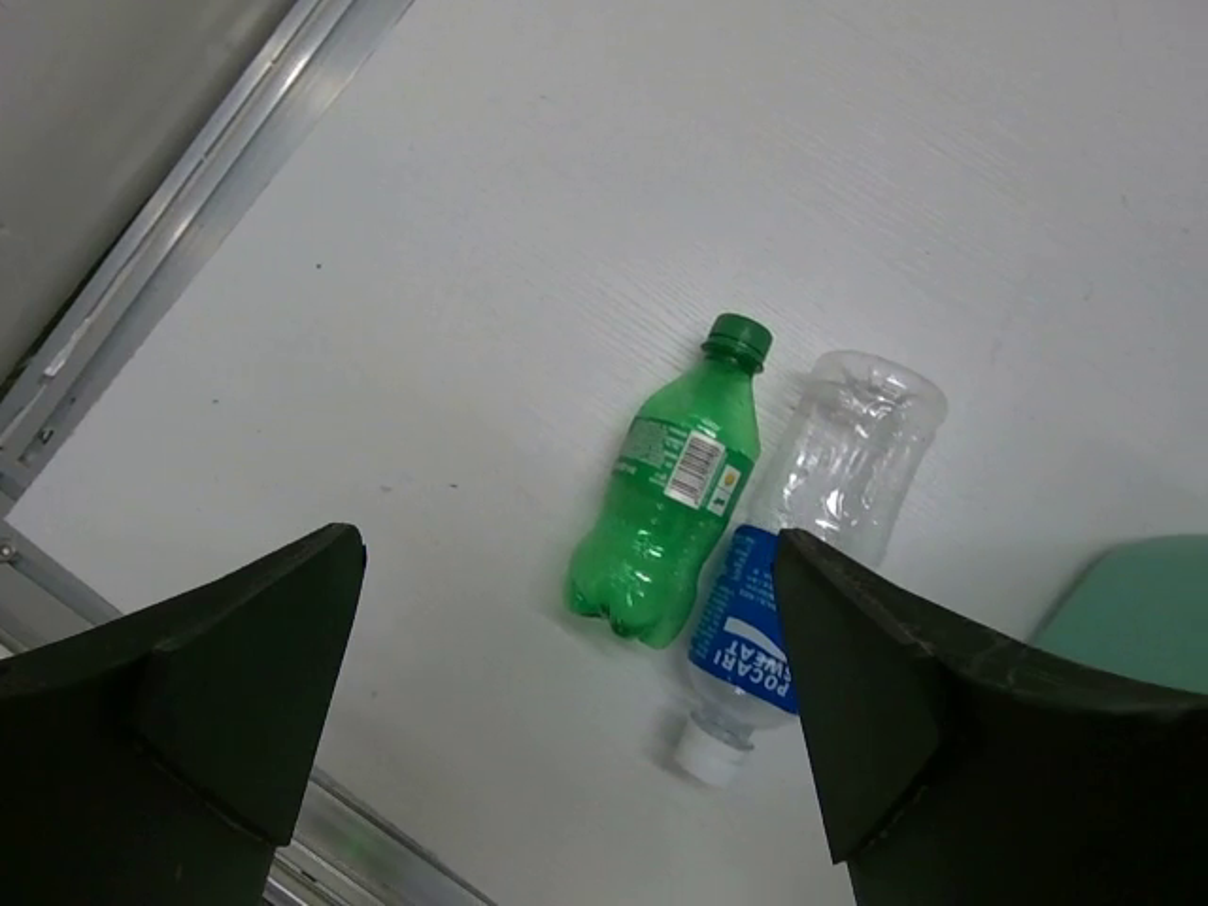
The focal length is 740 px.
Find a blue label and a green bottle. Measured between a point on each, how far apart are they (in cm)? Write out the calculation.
Blue label: at (740, 640), depth ≈ 32.4 cm
Green bottle: at (689, 452), depth ≈ 32.4 cm
Difference across the image ≈ 8.5 cm
Depth difference = 32.4 − 32.4 = 0.0 cm
Distance = √(difference across the image² + depth difference²) = √(8.5² + 0.0²) = 8.5 cm
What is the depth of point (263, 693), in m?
0.107
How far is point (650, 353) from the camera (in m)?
0.390
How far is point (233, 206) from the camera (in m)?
0.401
